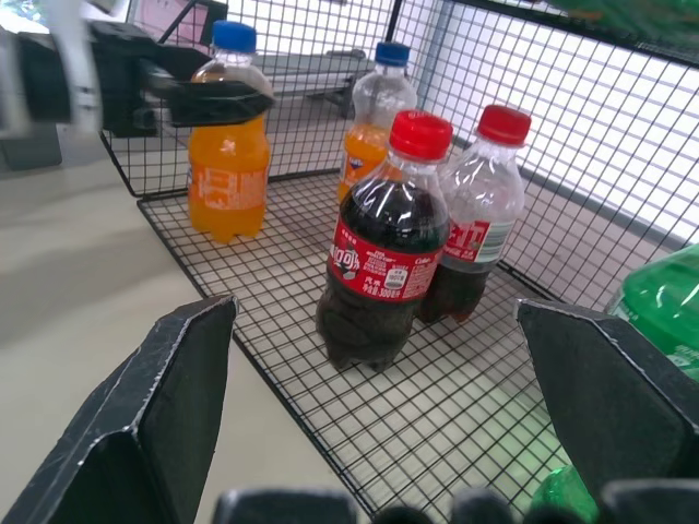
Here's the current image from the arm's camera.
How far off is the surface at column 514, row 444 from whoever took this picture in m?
0.258

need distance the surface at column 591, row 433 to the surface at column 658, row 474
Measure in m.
0.014

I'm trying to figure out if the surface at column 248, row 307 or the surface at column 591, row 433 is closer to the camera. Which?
surface at column 591, row 433

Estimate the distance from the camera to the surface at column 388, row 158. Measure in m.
0.229

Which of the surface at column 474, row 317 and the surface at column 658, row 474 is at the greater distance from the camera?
surface at column 474, row 317

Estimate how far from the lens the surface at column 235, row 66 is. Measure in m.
0.297

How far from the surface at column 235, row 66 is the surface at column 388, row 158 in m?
0.145

